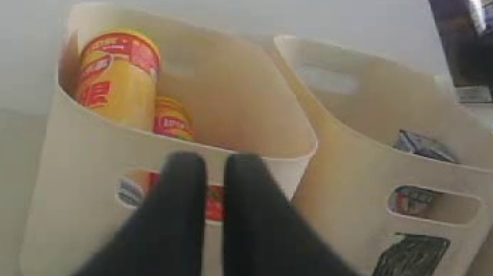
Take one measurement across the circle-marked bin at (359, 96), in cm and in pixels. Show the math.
Real size ~ 20.5 cm
Opposite edges: (283, 74), (477, 249)
Size in the image = sqrt((477 - 283)**2 + (249 - 74)**2) = 261 px
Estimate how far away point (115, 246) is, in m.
0.084
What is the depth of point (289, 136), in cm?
49.9
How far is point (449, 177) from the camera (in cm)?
50.4
